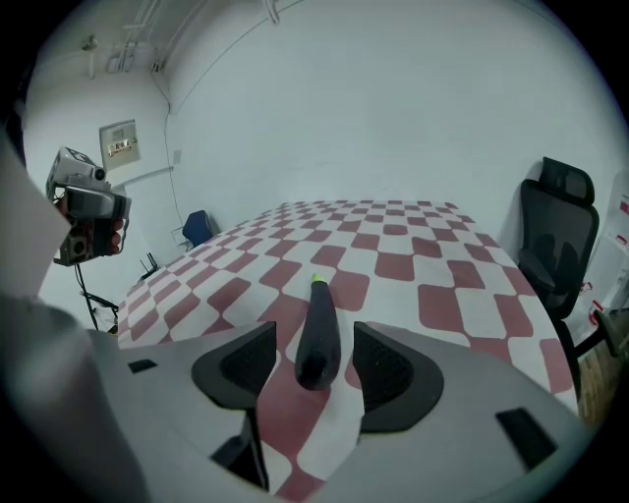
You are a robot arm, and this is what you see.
Is the spot at pixel x=325, y=232 less than 30 centimeters away from where the picture was taken? (yes/no)
no
With the spot at pixel x=262, y=270 as zero, what's the depth of the spot at pixel x=201, y=237 in cm? Roughly is fine. Leave out the unit.
114
Is the spot at pixel x=441, y=290 set back farther from the camera than the spot at pixel x=375, y=173? (yes/no)
no
How far is it from the spot at pixel x=441, y=290 over to the spot at pixel x=375, y=173 in cm? Roughly is fine. Leave out the unit.
66
I want the one farther from the camera, the spot at pixel x=316, y=139 or the spot at pixel x=198, y=234.
spot at pixel x=198, y=234
Please give distance of the spot at pixel x=325, y=232 from the spot at pixel x=262, y=270. Give it in cm. Roughly is fine. Leave out the unit.
22
